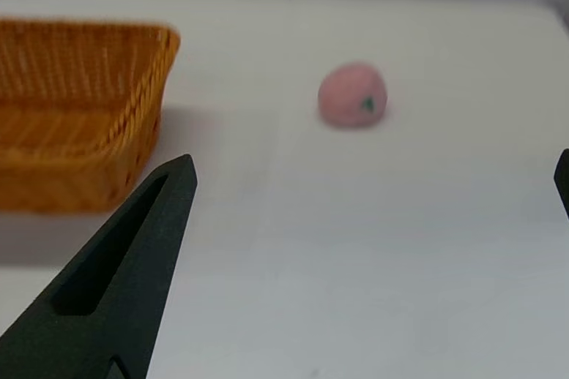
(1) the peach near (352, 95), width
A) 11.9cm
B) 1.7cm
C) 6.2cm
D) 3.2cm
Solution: C
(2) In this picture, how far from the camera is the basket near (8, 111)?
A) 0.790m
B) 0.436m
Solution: B
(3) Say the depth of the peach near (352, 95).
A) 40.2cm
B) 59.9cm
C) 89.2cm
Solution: A
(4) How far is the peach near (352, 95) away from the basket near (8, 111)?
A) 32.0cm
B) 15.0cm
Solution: A
